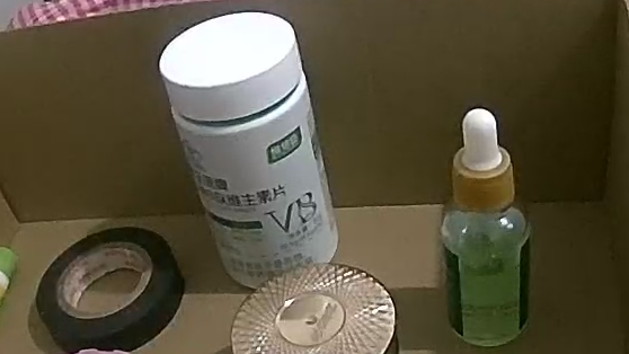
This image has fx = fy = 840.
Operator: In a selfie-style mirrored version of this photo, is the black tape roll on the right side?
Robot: yes
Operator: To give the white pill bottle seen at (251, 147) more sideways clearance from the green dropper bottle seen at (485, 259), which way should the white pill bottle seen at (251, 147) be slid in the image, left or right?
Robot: left
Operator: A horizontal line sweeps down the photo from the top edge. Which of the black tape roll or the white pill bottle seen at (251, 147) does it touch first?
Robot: the white pill bottle
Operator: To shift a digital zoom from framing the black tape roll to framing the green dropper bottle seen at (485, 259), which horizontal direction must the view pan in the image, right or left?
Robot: right
